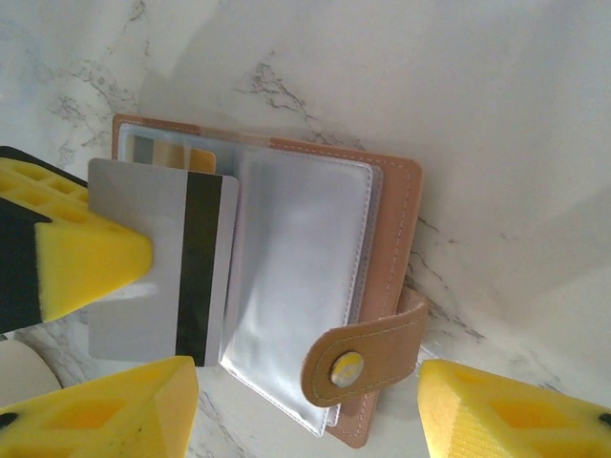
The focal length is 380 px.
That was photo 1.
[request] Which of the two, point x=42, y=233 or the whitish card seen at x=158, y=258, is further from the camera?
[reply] The farther one is the whitish card seen at x=158, y=258.
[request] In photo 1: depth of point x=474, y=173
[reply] It's about 110 mm away.
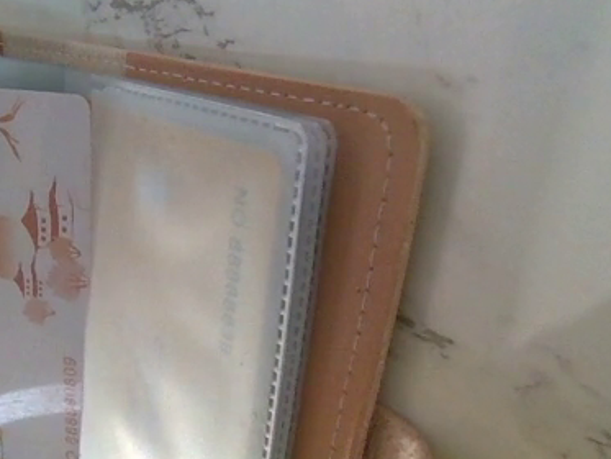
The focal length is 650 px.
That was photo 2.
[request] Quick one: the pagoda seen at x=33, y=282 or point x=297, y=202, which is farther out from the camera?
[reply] The pagoda seen at x=33, y=282 lies farther out.
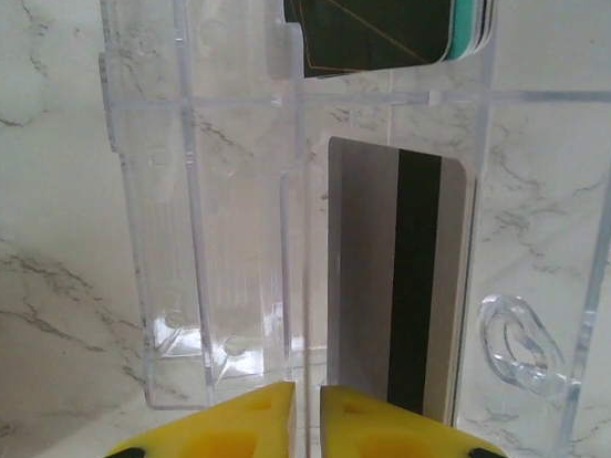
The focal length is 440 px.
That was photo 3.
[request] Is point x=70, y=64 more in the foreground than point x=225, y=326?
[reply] yes
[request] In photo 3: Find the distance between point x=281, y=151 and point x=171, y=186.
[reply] Around 42 mm.
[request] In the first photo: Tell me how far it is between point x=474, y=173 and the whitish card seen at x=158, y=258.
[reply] ~116 mm
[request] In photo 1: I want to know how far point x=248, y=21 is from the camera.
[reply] Approximately 145 mm.
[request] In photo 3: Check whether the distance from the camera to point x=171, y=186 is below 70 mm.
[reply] no
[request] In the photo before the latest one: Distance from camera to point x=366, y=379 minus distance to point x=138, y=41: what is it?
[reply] Approximately -28 mm.
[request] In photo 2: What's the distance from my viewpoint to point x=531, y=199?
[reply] Depth: 74 mm.
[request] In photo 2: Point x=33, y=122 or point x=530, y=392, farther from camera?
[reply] Point x=33, y=122 sits farther back.
